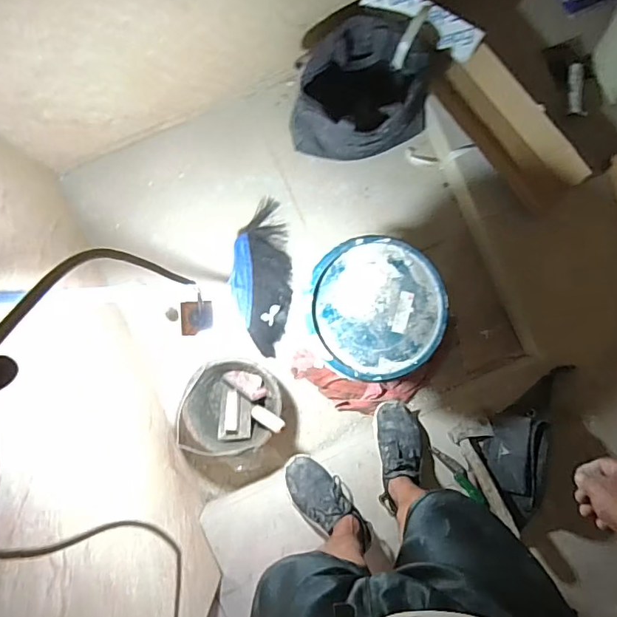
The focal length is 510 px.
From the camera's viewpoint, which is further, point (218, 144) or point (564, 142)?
point (218, 144)

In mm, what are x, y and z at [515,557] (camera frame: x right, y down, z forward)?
(269, 324, 639)

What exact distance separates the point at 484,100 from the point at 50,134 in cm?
107.7

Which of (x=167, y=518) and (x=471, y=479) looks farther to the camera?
(x=471, y=479)

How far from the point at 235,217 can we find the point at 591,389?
1064mm

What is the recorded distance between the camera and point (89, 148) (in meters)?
1.37

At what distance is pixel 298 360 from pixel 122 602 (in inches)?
28.67

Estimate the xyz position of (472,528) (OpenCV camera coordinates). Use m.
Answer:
(0.228, 0.306, 0.688)

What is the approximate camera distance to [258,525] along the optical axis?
125.8 centimetres

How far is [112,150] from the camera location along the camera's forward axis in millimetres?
1415

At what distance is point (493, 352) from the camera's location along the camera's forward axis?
55.95 inches

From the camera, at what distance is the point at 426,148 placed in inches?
56.66

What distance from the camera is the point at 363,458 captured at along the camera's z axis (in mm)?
1281

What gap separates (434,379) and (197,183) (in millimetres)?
859

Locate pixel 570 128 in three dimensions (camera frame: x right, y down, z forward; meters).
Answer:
(0.711, -0.488, 1.361)

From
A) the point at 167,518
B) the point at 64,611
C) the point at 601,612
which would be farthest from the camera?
the point at 601,612

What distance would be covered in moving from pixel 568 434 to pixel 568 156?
0.71 metres

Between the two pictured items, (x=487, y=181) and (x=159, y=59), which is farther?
(x=487, y=181)

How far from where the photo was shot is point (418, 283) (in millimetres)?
1073

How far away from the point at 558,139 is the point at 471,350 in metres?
0.60

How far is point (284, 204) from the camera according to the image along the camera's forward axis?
1428 mm

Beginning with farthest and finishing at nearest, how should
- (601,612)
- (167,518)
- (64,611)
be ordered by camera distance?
(601,612) → (167,518) → (64,611)

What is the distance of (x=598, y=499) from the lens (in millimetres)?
537
